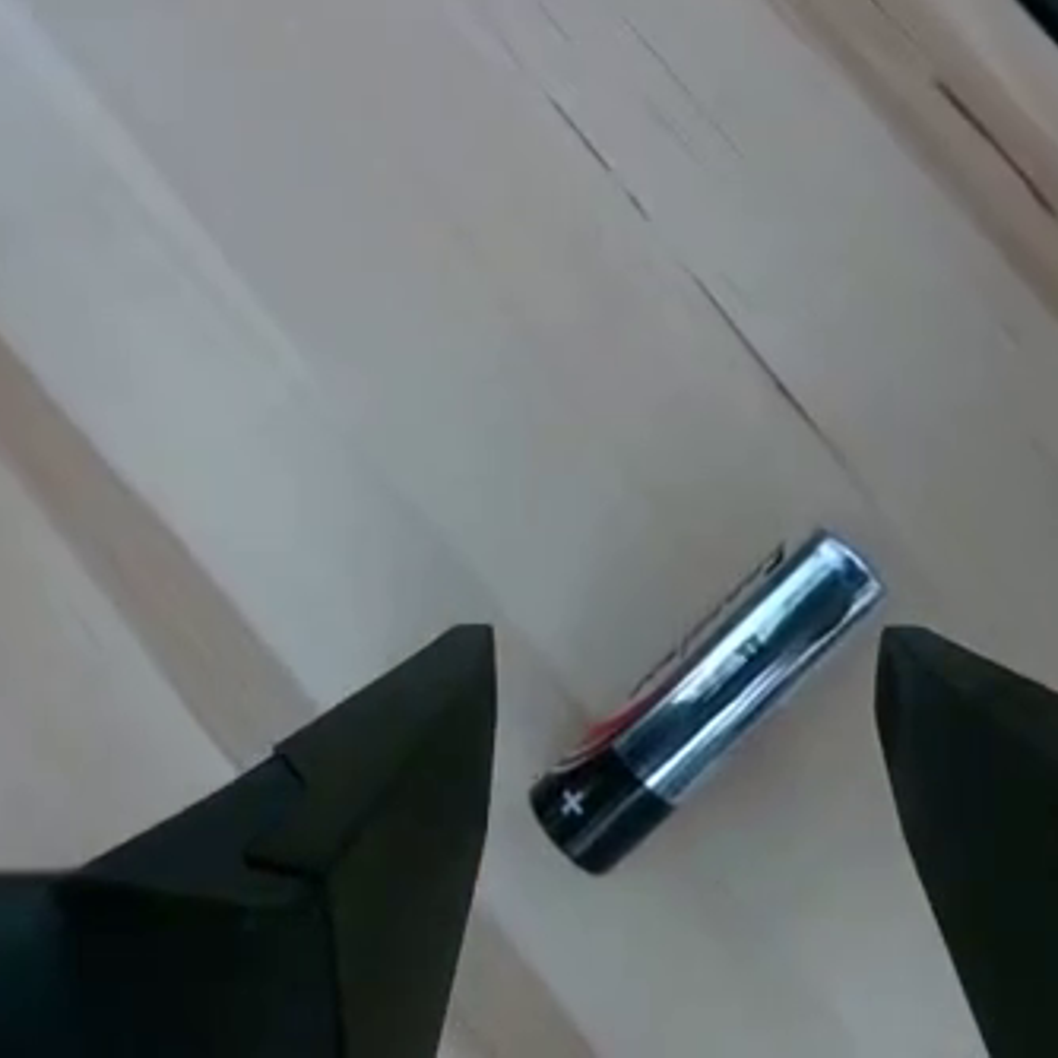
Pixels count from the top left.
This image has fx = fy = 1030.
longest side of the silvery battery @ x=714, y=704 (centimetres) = 4.9
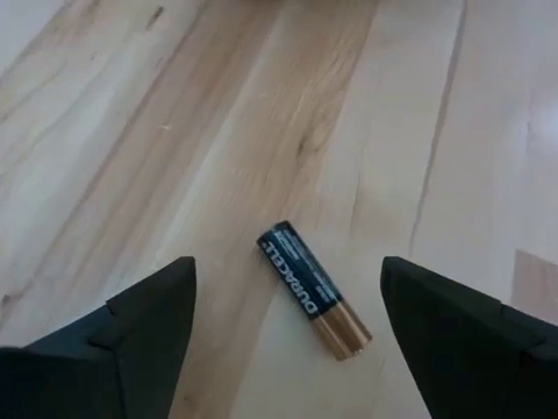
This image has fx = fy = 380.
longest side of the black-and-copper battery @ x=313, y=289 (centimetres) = 4.8
